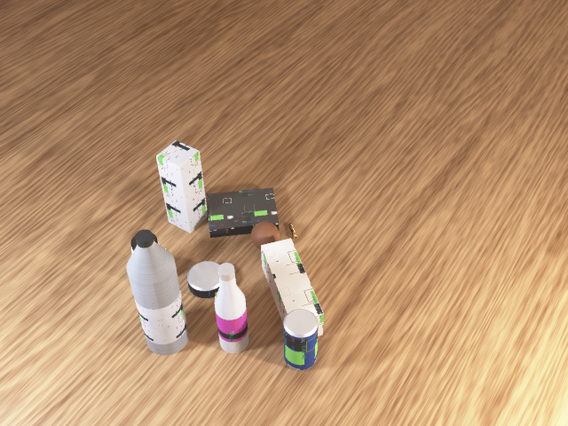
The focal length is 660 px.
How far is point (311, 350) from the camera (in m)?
1.279
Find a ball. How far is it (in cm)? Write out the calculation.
Location: (264, 233)
Opposite edges: (251, 239), (277, 228)
Apparent span = sqrt((277 - 251)^2 + (239 - 228)^2) = 28 px
True span ≈ 6.5 cm
Distance = focal length * true span / apparent span = 660 * 6.5 / 28 = 153.2 cm
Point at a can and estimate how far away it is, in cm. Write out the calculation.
Location: (300, 339)
Opposite edges: (284, 339), (317, 339)
Apparent span = 317 - 284 = 33 px
True span ≈ 6.2 cm
Distance = focal length * true span / apparent span = 660 * 6.2 / 33 = 124.0 cm
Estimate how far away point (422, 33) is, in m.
2.231
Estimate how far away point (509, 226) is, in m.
1.595
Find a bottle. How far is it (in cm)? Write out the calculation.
Location: (157, 295)
Opposite edges: (134, 296), (179, 287)
Apparent span = sqrt((179 - 134)^2 + (296 - 287)^2) = 46 px
True span ≈ 8.4 cm
Distance = focal length * true span / apparent span = 660 * 8.4 / 46 = 120.5 cm
